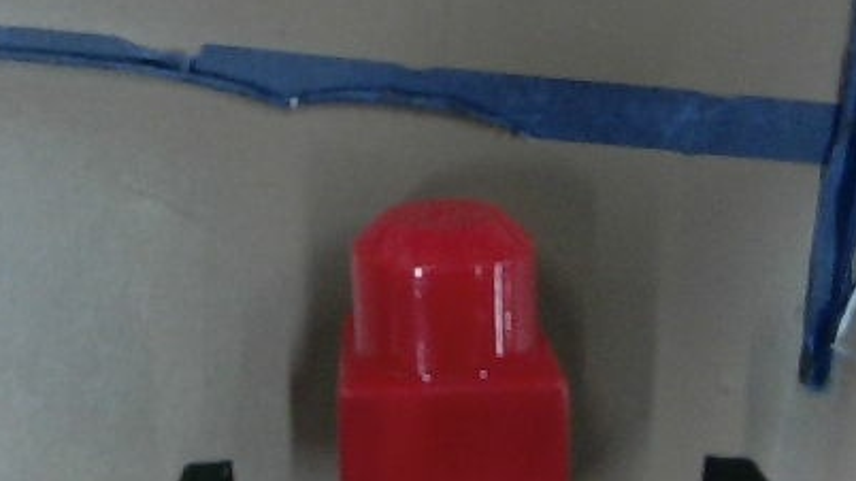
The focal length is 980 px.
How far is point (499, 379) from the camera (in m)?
0.133
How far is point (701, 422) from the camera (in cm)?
16.7
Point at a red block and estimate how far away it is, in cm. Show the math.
Pixel: (456, 443)
Edges: (341, 421), (567, 415)
Apparent size = sqrt((567 - 341)^2 + (421 - 415)^2) = 226 px
Real size ≈ 3.1 cm
Depth = focal length * real size / apparent size = 980 * 3.1 / 226 = 13.4 cm
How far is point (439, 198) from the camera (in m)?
0.160
